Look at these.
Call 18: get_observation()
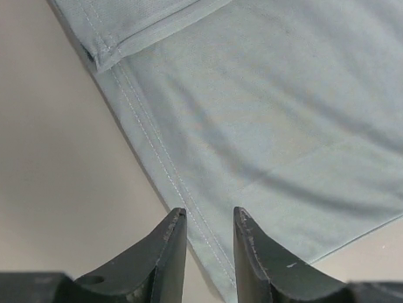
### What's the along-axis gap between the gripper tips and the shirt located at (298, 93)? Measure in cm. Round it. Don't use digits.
twelve centimetres

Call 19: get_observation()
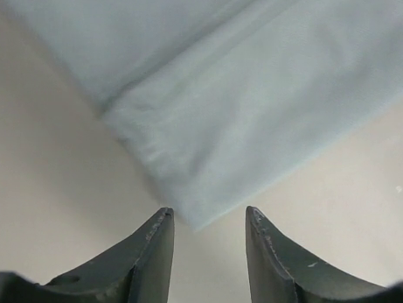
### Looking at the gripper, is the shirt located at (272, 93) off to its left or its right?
right

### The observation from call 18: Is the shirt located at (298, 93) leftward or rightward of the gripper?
right

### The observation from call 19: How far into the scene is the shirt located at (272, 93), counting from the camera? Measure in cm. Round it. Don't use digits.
twenty-three centimetres

